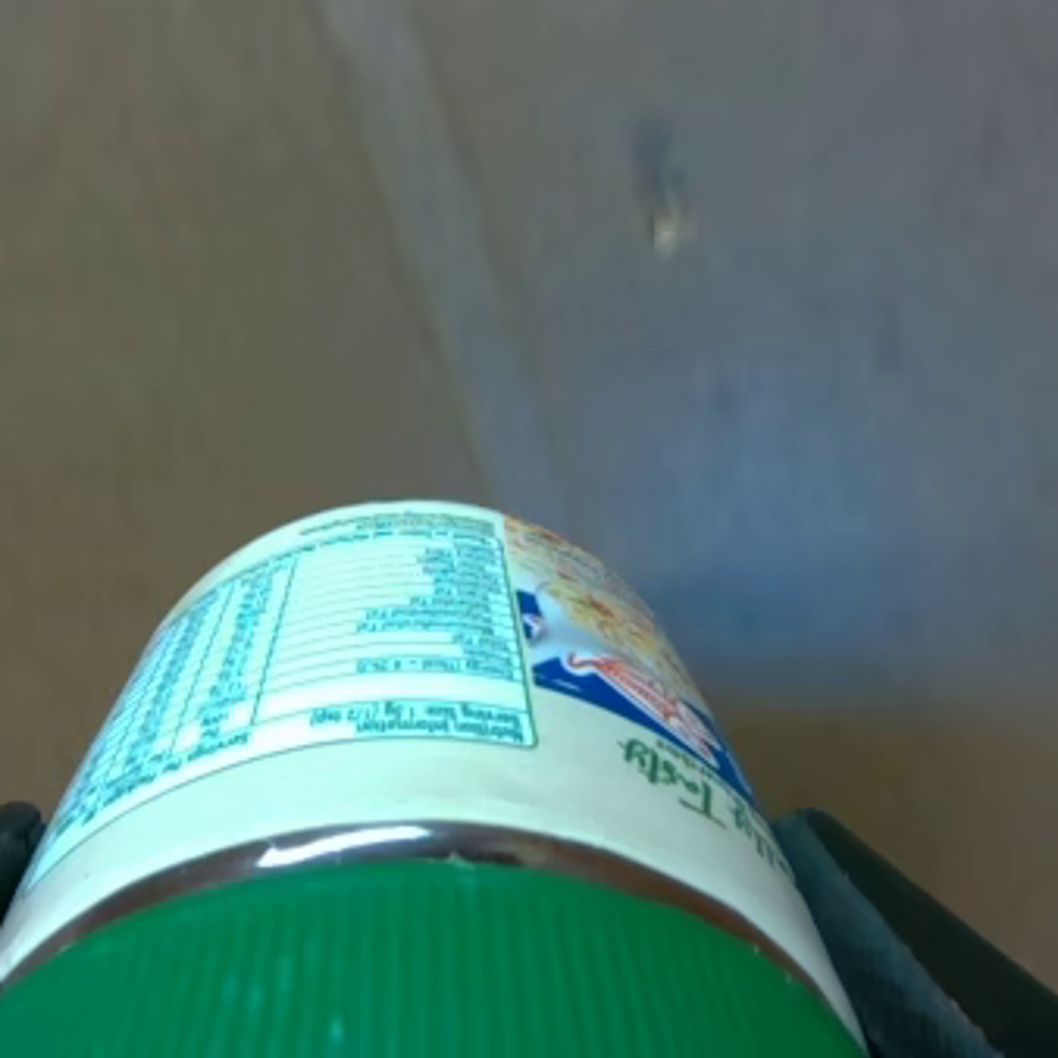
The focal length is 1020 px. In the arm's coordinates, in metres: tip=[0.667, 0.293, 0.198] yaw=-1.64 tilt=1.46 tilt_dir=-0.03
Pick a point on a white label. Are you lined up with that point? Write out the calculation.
White label: at (408, 671)
Spot straight below the gripper: (442, 863)
Gap right in the picture ≈ 0.005 m (as if seen from straight overhead; perspective puts the point's pixel left of the landing spot)
Gap up in the picture ≈ -0.002 m
Picture right, in the arm's axes = (cos(yaw), sin(yaw)) = (cos(-1.64), sin(-1.64)) = (-0.069, -0.998)
Picture up, in the arm's axes = (-sin(yaw), cos(yaw)) = (0.998, -0.069)
Move = gap right * picture right + gap up * picture up = 0.005 * (-0.069, -0.998) + (-0.002) * (0.998, -0.069) = (-0.002, -0.005) m
Target = tip + move = (0.667, 0.293) + (-0.002, -0.005) = (0.665, 0.288) m
Length of the move = sqrt((-0.002)^2 + (-0.005)^2) = 0.005 m
Lined up (within 0.02 m)? 0.005 < 0.02, so yes
